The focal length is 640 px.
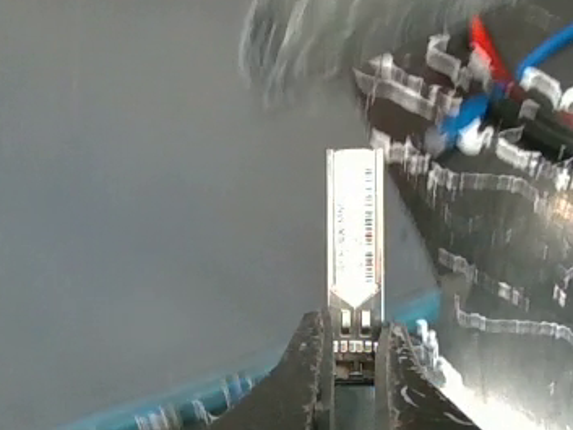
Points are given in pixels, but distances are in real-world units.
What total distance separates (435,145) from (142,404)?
0.213m

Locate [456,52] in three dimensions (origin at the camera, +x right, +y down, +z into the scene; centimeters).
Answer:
(10.6, -10.1, 39.0)

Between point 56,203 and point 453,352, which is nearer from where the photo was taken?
point 453,352

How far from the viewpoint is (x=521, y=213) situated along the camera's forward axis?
343 mm

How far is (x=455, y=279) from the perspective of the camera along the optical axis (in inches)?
13.20

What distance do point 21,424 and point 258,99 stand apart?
0.647ft

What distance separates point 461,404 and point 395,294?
20.8cm

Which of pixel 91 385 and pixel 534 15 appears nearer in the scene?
pixel 91 385

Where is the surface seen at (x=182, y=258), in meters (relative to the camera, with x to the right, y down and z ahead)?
(-0.050, 0.022, 0.322)

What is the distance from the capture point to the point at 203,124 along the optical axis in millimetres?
350

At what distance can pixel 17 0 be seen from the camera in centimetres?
40.5

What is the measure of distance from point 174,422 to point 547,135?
25.7 centimetres

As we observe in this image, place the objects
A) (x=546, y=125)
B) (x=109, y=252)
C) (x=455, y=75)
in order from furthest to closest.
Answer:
1. (x=455, y=75)
2. (x=546, y=125)
3. (x=109, y=252)

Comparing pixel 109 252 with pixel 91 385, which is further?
pixel 109 252

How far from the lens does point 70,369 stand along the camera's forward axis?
310mm

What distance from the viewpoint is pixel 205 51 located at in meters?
0.368

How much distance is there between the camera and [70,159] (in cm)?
35.5

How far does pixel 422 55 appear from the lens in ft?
1.291

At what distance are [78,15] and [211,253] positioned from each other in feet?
0.572

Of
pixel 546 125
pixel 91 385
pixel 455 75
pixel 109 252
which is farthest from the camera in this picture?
pixel 455 75

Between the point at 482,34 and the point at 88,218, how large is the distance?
0.247 meters

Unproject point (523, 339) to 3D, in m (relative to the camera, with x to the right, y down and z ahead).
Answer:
(0.124, 0.066, 0.316)

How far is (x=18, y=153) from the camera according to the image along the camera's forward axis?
0.363 metres
